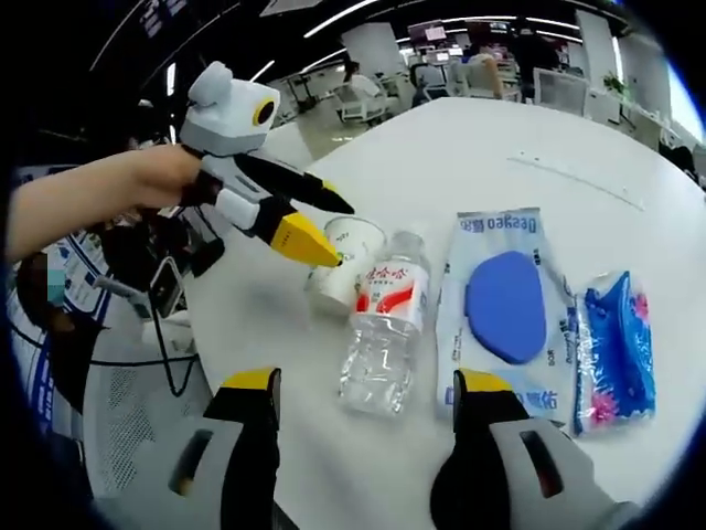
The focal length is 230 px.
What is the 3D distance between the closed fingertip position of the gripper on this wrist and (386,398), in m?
0.032

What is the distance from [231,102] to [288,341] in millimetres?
232

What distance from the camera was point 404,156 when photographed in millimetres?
437

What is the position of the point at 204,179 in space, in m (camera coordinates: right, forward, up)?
(-0.119, 0.135, 0.067)

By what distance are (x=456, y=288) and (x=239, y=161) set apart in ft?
0.733

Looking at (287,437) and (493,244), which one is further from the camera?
(493,244)

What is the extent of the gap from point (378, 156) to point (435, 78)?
113.59 inches

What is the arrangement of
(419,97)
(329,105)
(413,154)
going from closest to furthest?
(413,154), (419,97), (329,105)

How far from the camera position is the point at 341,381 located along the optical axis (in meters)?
0.163

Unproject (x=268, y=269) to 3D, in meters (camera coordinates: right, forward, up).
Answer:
(-0.142, 0.326, -0.001)

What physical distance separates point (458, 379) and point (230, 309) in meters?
0.315

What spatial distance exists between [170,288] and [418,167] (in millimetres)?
1426

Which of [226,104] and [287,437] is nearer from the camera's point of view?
[226,104]

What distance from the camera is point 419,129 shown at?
534 millimetres

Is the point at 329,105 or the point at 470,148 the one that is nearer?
the point at 470,148

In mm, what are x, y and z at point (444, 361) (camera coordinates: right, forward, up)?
(58, 153, -67)

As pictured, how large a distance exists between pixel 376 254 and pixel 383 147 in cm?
41.1

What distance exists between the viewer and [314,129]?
166.72 inches

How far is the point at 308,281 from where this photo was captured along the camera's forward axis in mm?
207

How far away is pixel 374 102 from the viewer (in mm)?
2462

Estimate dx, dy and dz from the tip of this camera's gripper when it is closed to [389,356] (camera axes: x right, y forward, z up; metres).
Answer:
(0.006, 0.016, -0.001)

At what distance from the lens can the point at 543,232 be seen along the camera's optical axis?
19.3 centimetres

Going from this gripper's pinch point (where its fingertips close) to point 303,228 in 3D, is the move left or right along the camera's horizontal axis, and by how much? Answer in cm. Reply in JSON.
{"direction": "left", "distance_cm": 4.9}

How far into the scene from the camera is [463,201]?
11.35 inches

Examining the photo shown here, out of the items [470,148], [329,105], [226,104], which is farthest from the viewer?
[329,105]

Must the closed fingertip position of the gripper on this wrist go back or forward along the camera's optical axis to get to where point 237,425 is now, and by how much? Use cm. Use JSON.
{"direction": "back", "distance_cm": 7.0}

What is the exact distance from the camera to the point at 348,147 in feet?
1.928
